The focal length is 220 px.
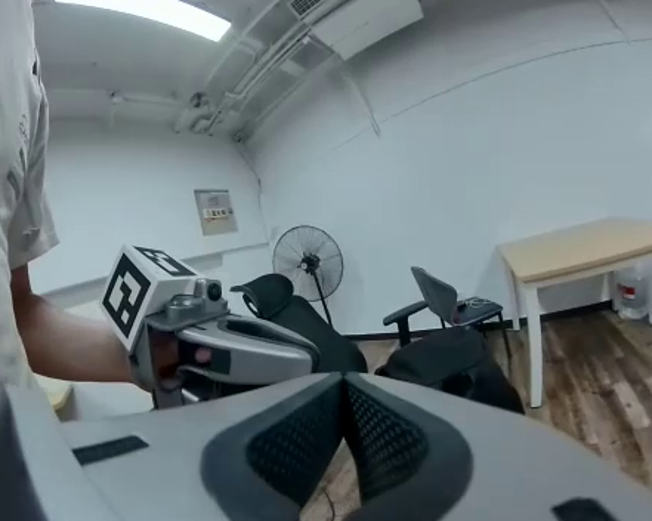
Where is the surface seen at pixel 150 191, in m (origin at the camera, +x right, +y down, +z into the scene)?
(-1.822, -0.702, 1.964)

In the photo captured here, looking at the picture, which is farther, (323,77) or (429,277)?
(323,77)

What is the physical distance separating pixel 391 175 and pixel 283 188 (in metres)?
1.432

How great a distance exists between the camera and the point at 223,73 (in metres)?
1.942

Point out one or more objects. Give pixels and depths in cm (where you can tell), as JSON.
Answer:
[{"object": "fan", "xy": [306, 255], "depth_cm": 230.2}, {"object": "square table", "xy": [599, 249]}, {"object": "bag", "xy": [454, 364], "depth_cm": 41.4}]

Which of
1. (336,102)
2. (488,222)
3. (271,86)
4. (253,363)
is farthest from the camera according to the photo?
(271,86)

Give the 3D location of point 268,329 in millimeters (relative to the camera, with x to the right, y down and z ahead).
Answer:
(-64, 75, 237)

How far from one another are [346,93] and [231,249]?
2.173m

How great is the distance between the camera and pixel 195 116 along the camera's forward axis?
2.245m

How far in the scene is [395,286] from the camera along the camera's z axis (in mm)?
2144

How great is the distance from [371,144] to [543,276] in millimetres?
1860

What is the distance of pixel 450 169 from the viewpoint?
1.647 m

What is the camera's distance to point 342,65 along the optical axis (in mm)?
1944

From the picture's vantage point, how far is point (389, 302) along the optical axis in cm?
221.4

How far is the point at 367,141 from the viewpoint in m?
2.033

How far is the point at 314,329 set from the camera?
3.183 ft

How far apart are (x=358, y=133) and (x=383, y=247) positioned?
3.898 ft

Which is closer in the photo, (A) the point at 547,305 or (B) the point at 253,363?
(B) the point at 253,363
